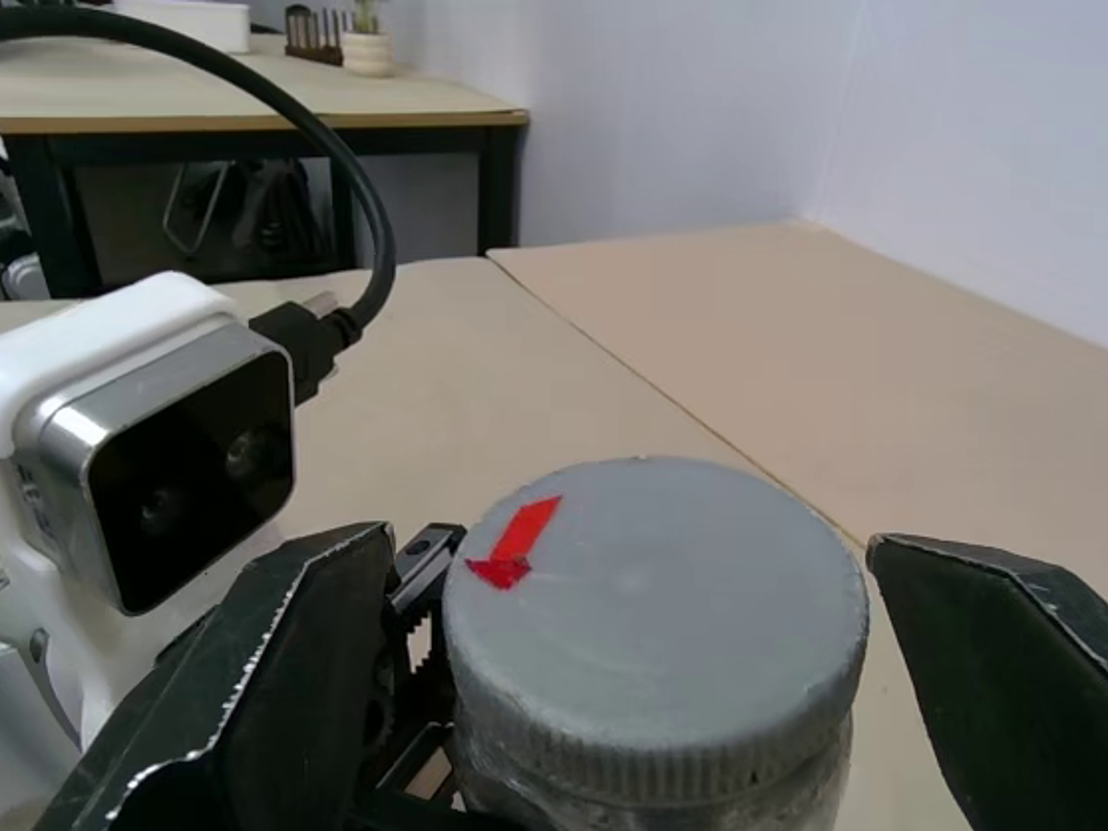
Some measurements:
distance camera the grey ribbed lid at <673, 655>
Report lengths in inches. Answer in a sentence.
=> The grey ribbed lid at <673, 655> lies at roughly 3.0 inches from the camera.
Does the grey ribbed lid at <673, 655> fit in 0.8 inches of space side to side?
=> No.
